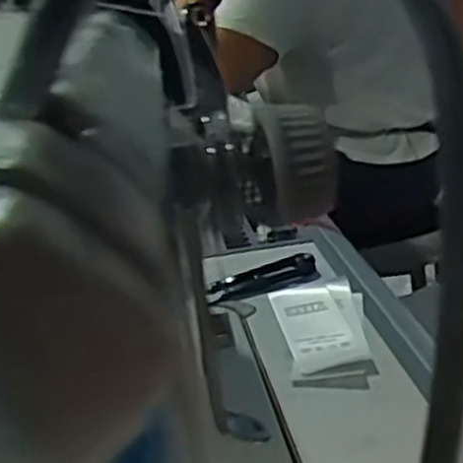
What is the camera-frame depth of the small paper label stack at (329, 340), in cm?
47.4
